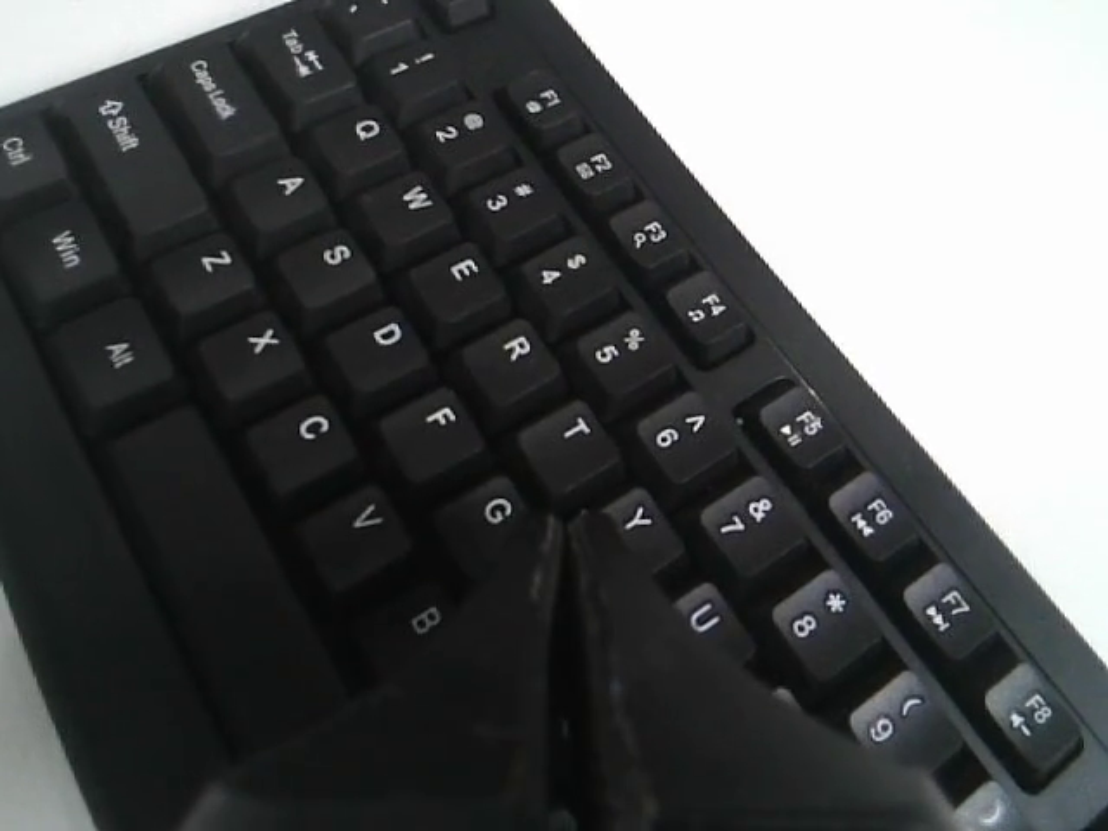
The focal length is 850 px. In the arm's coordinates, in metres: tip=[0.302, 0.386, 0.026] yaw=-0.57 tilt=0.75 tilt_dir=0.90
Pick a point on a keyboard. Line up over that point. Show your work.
Keyboard: at (367, 289)
Where the gripper would land: (550, 633)
Gap right in the image ≈ -0.035 m
Gap up in the image ≈ 0.060 m
Image right, in the arm's axes = (cos(yaw), sin(yaw)) = (cos(-0.57), sin(-0.57)) = (0.842, -0.540)
Image up, in the arm's axes = (-sin(yaw), cos(yaw)) = (0.540, 0.842)
Move = gap right × image right + gap up × image up = -0.035 × (0.842, -0.540) + 0.060 × (0.540, 0.842) = (0.003, 0.069) m
New position = tip + move = (0.302, 0.386) + (0.003, 0.069) = (0.305, 0.455) m
Distance to move = √(0.003² + 0.069²) = 0.069 m
Lined up to begin with (within 0.02 m)? 0.069 ≥ 0.02, so no
